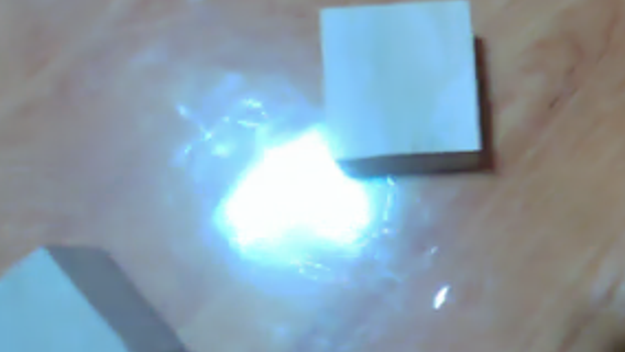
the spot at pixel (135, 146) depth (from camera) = 37.7 cm
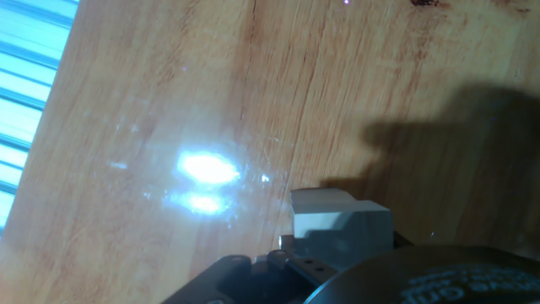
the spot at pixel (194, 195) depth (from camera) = 39.1 cm
